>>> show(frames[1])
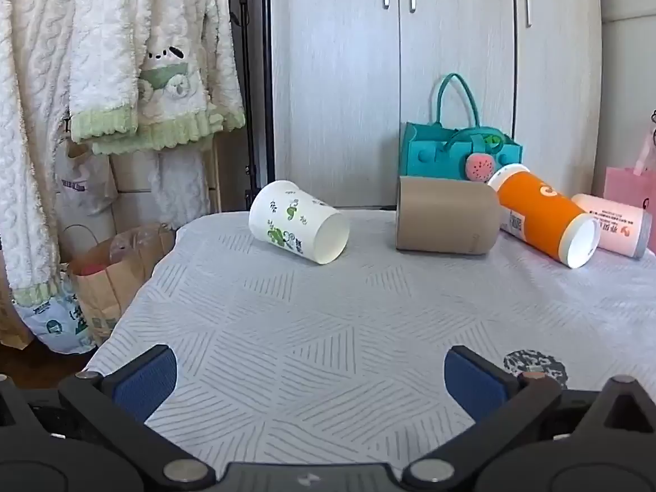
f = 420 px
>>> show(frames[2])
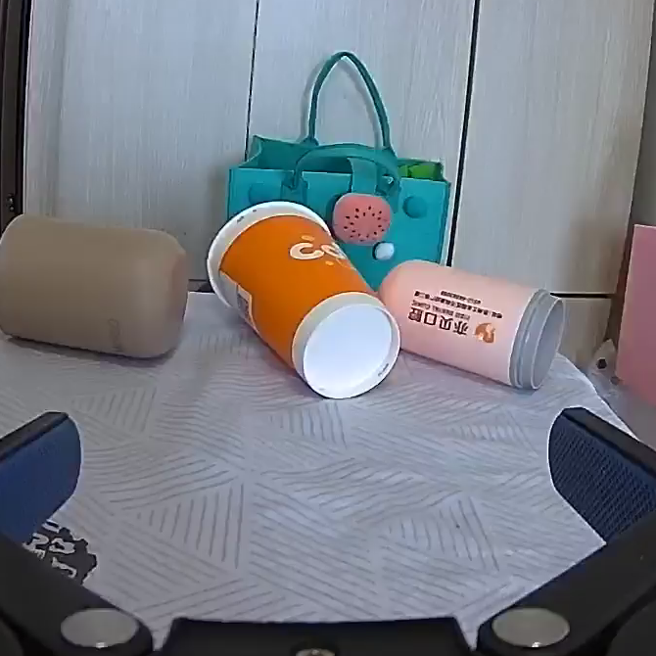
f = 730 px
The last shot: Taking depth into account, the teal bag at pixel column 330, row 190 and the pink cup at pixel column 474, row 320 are 55 centimetres apart.
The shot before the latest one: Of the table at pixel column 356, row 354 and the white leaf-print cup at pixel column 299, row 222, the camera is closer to the table.
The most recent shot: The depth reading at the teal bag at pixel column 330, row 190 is 96 centimetres.
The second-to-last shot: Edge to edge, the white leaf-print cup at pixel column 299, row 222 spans 6 centimetres.
